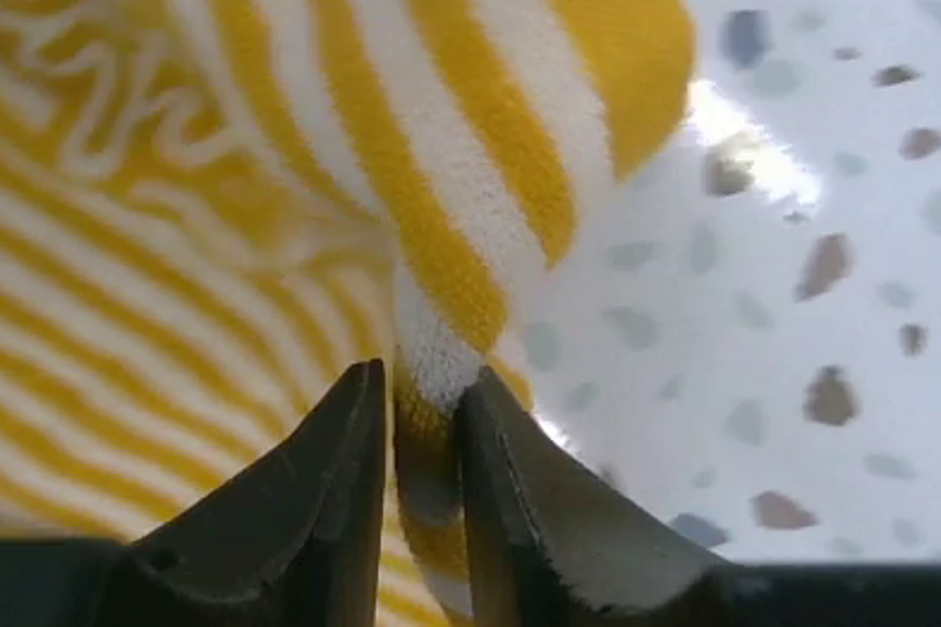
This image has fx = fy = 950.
Along the gripper's pointing direction, would the striped towel at x=427, y=5 lie beyond a 100 millimetres advance? Reply YES or NO. -> NO
Could you work out how far sideways the hand needs to shift to line up with the striped towel at x=427, y=5? -> right 1 millimetre
